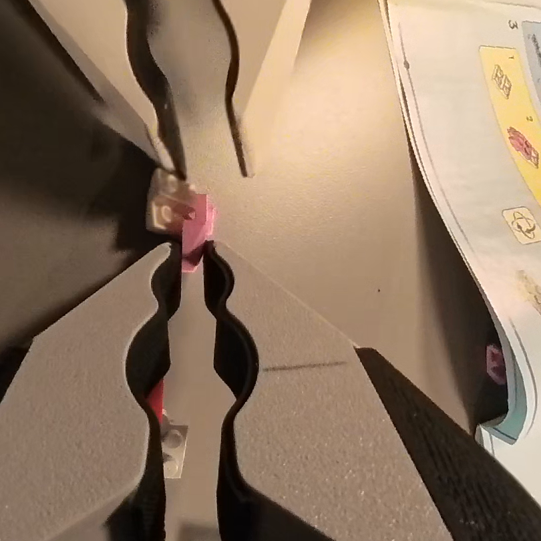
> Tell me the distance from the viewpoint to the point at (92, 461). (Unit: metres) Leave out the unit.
0.071
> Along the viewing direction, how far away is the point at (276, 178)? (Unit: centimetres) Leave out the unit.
18.0
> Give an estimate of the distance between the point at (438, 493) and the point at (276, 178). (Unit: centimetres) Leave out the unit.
12.3
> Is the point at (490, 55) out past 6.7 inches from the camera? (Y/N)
Y
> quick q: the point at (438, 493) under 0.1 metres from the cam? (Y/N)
Y
